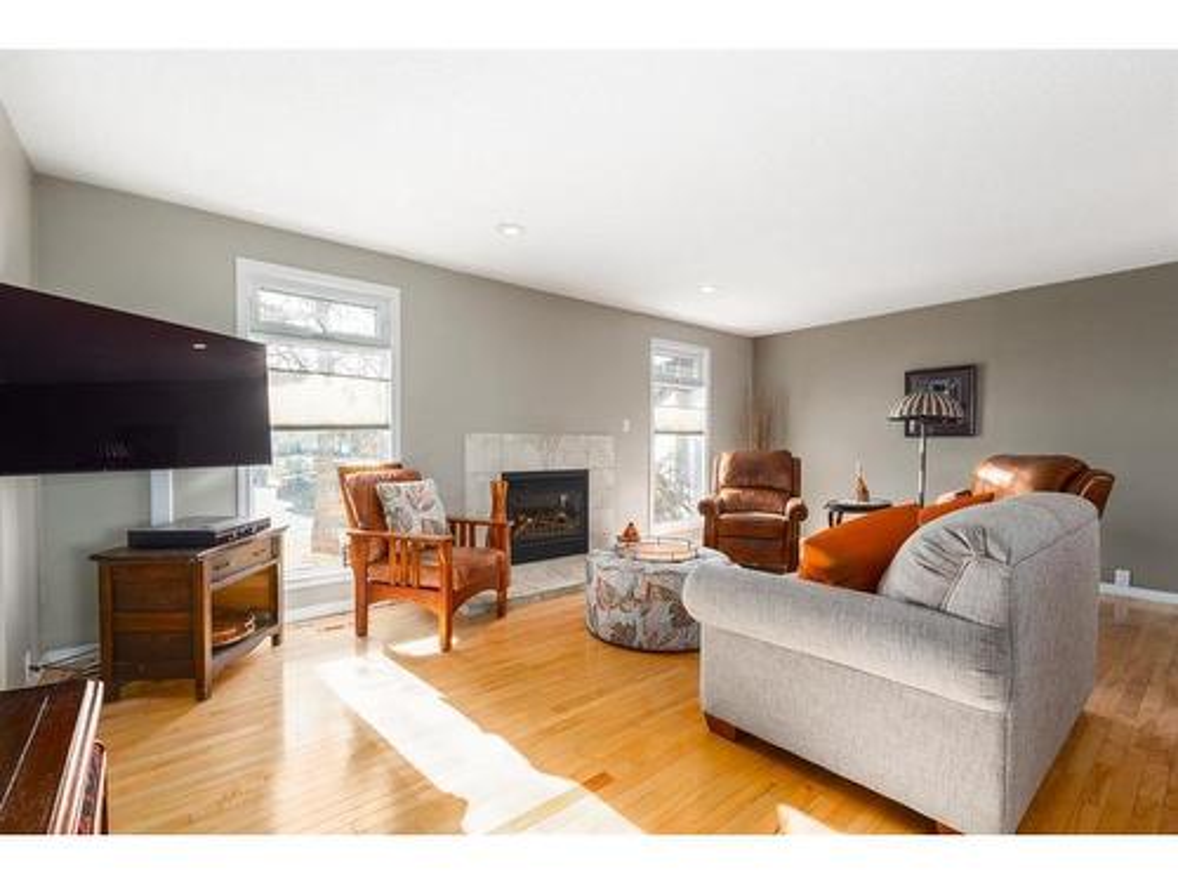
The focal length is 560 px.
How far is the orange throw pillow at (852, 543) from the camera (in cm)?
176.7
